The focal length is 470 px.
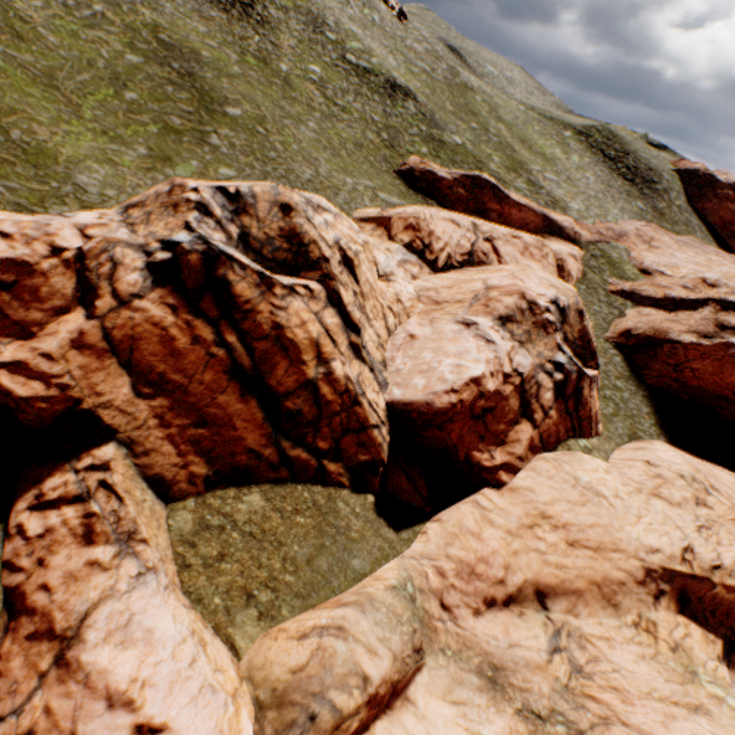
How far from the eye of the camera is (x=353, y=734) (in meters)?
12.1

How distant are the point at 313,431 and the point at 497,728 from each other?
38.0 ft

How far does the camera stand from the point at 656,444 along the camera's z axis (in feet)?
89.0

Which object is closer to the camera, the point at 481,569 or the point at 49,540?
the point at 49,540

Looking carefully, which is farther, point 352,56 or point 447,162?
point 352,56

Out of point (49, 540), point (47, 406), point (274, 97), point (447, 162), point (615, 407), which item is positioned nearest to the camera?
point (49, 540)

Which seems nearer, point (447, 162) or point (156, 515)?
point (156, 515)

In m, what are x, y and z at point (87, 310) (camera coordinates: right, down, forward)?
(-8.87, -1.73, 15.81)

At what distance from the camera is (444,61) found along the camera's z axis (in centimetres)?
6128

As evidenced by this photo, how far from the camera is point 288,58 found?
144 ft

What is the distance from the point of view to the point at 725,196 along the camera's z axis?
212 feet

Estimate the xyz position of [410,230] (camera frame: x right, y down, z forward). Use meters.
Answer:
(2.86, -8.63, 30.56)

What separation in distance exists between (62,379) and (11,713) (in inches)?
348

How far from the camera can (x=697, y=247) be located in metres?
52.0

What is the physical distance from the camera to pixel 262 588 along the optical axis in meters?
15.3

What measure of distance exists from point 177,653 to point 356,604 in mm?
5225

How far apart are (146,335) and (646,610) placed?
71.9ft

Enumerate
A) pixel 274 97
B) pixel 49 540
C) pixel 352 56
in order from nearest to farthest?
pixel 49 540 → pixel 274 97 → pixel 352 56

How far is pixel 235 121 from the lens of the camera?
3385 cm

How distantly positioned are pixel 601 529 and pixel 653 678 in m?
5.84

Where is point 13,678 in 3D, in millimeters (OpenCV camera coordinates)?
(-8932, 7920, 11958)

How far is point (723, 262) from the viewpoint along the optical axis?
49.3 m

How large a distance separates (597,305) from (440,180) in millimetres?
16739
